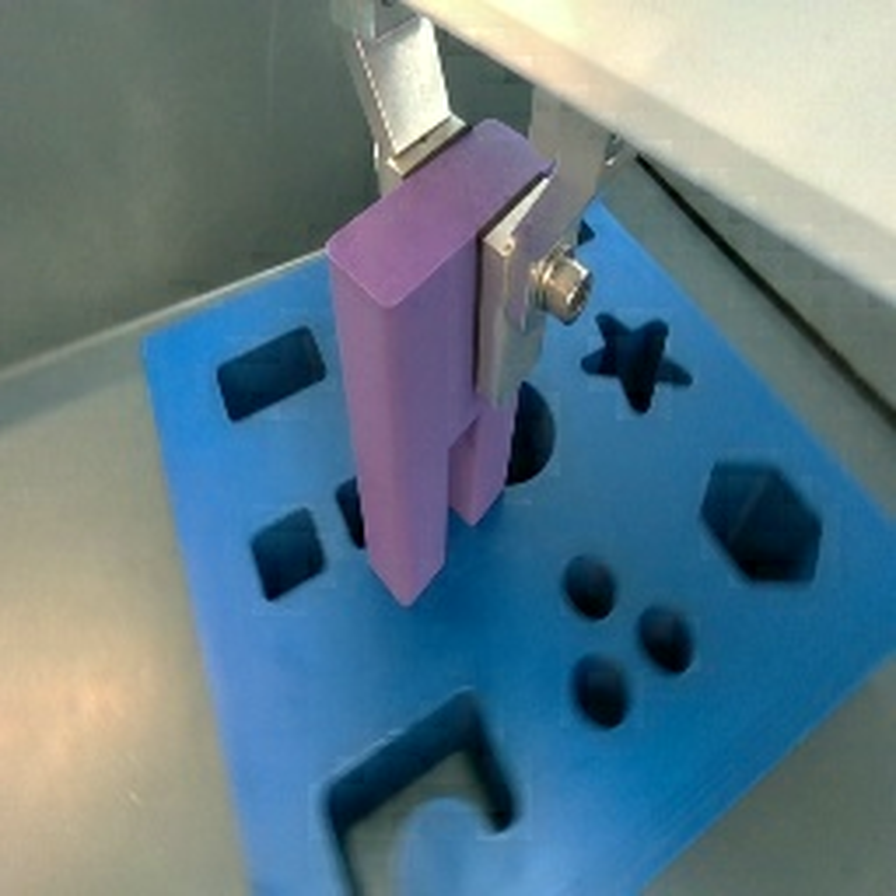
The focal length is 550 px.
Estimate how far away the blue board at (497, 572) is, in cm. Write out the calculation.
Actual size ~ 24.0 cm
Opposite edges: (200, 631), (867, 499)
Apparent size = sqrt((867 - 200)**2 + (631 - 499)**2) = 680 px
Depth = focal length * actual size / apparent size = 550 * 24.0 / 680 = 19.4 cm
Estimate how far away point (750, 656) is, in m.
0.17
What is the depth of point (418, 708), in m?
0.17
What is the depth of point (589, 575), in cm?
19.4
